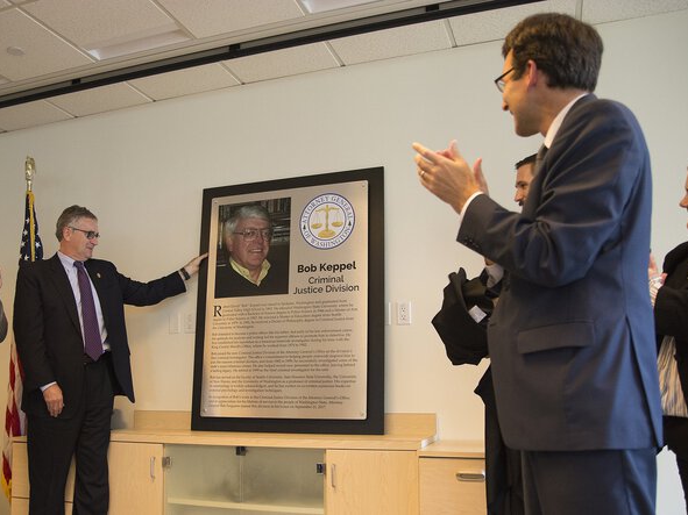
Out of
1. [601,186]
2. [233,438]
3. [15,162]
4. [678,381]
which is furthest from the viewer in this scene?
[15,162]

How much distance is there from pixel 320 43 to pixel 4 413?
10.5 feet

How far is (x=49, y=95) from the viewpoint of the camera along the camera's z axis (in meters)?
4.26

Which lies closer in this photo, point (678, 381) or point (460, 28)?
point (678, 381)

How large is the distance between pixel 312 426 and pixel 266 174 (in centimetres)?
147

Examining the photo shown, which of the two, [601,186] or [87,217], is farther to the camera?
[87,217]

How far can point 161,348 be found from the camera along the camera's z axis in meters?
4.06

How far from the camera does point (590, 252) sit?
120cm

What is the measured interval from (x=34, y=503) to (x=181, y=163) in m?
2.11

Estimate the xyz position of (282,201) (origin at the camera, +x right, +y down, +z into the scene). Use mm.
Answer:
(-355, -321, 3896)

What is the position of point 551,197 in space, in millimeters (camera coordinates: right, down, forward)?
(379, -111, 1264)

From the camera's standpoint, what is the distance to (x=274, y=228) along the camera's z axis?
3.89 m

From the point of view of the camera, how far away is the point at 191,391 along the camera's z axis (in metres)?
3.94

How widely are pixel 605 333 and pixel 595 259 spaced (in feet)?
0.45

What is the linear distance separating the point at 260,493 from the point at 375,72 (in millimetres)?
2337

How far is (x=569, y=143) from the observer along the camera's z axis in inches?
50.0

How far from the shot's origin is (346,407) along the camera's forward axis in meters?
3.50

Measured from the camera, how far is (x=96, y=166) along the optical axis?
176 inches

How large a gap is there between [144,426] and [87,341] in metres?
0.69

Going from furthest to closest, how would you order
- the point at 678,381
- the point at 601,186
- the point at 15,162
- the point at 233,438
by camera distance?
the point at 15,162 > the point at 233,438 > the point at 678,381 > the point at 601,186

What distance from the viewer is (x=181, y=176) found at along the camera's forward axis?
4225 millimetres

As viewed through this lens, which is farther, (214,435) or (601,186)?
(214,435)

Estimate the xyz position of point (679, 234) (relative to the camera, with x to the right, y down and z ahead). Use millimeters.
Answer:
(1538, -107, 3196)
